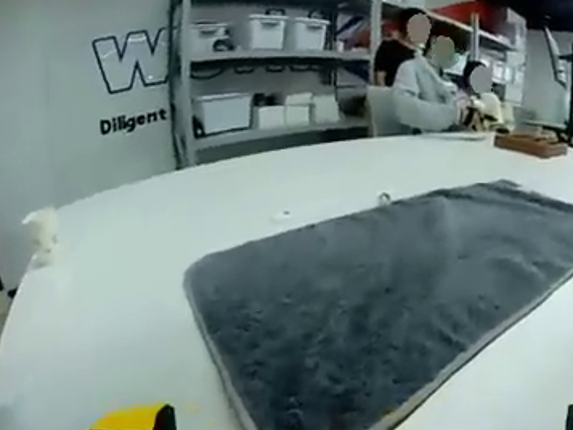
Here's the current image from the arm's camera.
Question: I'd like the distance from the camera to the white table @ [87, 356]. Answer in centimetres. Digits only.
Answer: 27.6

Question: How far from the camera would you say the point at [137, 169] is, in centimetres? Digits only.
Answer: 247.3

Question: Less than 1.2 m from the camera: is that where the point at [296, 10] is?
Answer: no

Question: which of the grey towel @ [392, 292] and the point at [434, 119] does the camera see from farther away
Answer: point at [434, 119]

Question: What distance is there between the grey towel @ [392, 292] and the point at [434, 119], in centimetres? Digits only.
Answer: 139.1

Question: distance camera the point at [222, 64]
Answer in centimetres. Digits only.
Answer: 257.3

